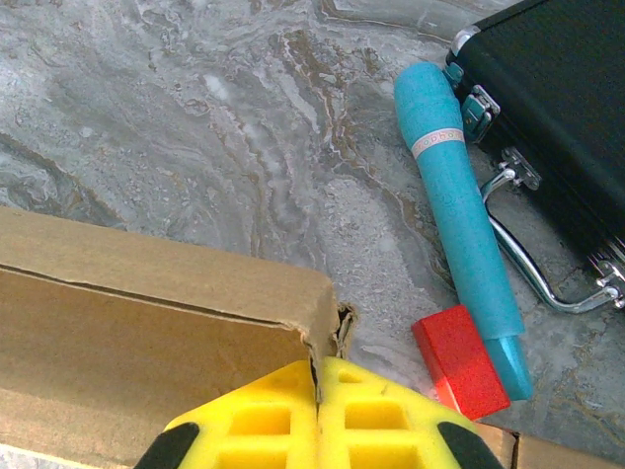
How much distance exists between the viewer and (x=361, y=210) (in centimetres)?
28.7

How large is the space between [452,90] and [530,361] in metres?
0.197

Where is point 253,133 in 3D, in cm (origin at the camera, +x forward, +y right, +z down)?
(31.4, -4.8, -8.2)

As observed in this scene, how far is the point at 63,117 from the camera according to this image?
1.068ft

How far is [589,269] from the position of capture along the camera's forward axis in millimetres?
257

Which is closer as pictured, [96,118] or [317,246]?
[317,246]

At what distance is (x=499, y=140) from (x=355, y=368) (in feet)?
0.795

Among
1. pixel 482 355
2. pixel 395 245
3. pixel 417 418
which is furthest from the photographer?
pixel 395 245

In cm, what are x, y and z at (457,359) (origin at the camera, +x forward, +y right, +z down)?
(21.9, 8.3, 7.2)

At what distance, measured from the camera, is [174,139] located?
1.031 feet

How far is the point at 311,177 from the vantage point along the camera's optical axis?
29.8 cm

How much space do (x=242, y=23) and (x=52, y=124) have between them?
0.624ft

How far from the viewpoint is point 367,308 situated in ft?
0.855

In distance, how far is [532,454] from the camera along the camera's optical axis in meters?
0.179

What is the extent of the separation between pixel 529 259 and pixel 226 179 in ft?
0.739

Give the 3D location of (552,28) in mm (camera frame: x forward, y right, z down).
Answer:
(260, 164, -141)

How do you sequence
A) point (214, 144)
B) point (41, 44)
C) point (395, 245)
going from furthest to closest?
point (41, 44) > point (214, 144) > point (395, 245)

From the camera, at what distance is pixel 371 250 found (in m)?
0.276

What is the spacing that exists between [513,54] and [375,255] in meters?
0.162

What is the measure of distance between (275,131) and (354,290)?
144mm

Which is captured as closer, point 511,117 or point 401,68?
point 511,117

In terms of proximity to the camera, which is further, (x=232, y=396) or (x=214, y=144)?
(x=214, y=144)

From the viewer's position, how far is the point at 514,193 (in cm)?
28.7
